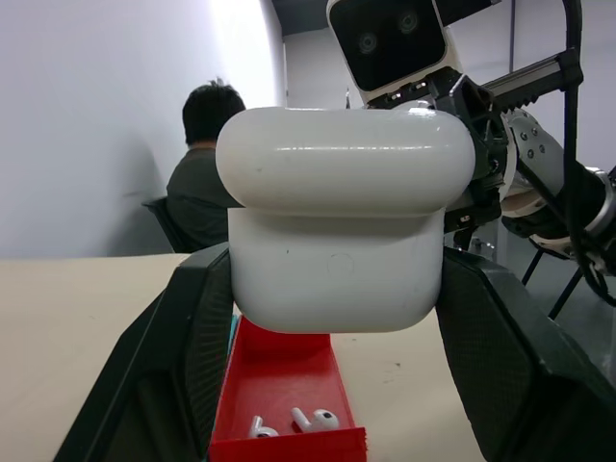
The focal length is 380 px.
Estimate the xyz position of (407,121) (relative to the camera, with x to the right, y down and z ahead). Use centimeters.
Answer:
(2.1, -2.2, 7.5)

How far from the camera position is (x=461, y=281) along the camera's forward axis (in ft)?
0.265

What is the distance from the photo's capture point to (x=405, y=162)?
0.072 meters

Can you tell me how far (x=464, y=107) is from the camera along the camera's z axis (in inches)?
5.36

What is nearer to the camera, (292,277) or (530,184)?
(292,277)

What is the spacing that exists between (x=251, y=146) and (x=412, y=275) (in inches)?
1.73

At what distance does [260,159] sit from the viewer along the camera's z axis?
0.072 metres

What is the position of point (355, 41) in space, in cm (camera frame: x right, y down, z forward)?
(2.1, -8.0, 15.8)

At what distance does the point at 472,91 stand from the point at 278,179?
0.342 ft

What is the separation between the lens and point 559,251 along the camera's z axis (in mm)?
285

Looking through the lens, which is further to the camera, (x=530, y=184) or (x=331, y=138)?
(x=530, y=184)

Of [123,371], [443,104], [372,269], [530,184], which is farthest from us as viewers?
[530,184]

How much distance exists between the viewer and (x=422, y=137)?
0.073m

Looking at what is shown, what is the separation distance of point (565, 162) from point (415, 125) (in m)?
0.145

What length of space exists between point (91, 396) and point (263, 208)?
1.76 inches

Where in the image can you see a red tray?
(280, 386)

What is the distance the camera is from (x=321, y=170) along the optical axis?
73 millimetres

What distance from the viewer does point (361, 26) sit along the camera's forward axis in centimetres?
15.4
